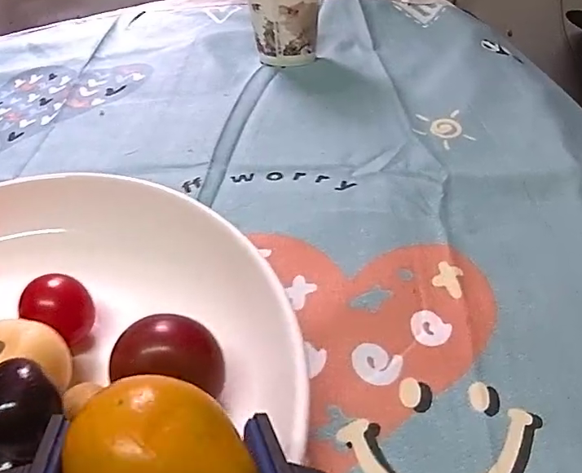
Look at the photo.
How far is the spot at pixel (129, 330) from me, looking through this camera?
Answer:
0.159 meters.
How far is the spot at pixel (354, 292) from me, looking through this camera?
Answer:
0.226 meters.
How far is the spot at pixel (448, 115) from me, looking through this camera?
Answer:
0.342 meters.
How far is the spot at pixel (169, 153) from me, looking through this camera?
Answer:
0.319 meters.
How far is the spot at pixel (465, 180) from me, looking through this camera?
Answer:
0.284 meters.
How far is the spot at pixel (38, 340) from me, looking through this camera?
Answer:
0.154 meters.
